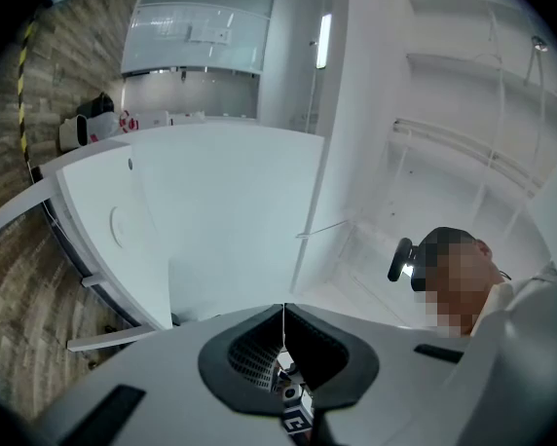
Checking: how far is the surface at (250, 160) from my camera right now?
100.9 centimeters

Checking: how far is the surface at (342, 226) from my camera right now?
206.8 centimeters

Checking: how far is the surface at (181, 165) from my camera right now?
78.9 centimeters

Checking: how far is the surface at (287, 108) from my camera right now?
266.2 centimeters

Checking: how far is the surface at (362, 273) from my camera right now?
228.9 centimeters

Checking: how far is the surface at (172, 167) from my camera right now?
76.7 centimeters

